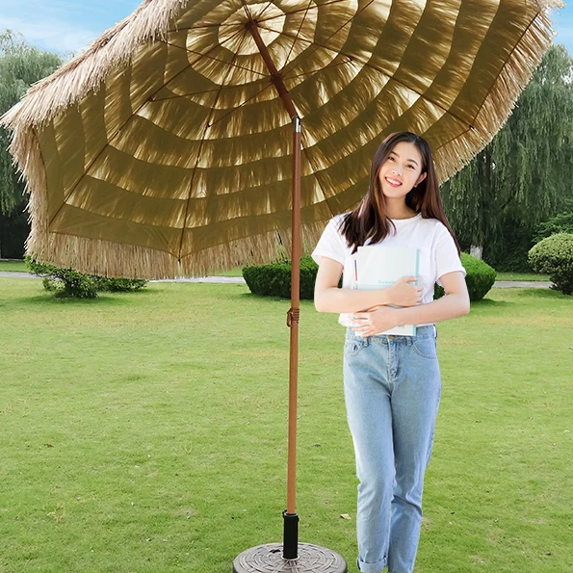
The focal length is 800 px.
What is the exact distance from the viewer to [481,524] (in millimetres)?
3778

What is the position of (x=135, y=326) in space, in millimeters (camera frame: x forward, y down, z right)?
(10280, 517, -1938)

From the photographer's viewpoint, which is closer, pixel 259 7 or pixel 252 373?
pixel 259 7

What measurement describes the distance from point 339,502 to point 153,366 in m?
3.98

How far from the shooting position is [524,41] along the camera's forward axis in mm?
2994

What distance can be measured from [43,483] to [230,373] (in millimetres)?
3202

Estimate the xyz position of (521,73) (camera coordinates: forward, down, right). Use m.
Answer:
(3.11, -0.84, 0.93)

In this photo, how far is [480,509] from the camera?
397 centimetres

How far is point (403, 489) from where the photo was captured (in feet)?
8.33

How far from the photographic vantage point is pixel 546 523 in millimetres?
3792

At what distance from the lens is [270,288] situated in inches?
554

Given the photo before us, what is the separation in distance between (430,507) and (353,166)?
1754 mm

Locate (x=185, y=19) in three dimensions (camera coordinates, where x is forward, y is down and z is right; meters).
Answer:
(2.52, -0.85, -0.32)

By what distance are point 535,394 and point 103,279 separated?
365 inches

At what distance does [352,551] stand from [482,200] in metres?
18.9

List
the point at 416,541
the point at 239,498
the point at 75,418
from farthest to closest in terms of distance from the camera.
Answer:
the point at 75,418 > the point at 239,498 > the point at 416,541

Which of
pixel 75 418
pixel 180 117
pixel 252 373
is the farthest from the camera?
pixel 252 373

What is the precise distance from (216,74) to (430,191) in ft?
3.47

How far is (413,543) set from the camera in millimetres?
2567

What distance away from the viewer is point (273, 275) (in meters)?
13.9

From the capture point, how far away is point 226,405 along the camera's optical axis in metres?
6.17

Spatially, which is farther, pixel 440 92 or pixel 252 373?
pixel 252 373

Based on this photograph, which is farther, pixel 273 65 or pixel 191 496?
pixel 191 496
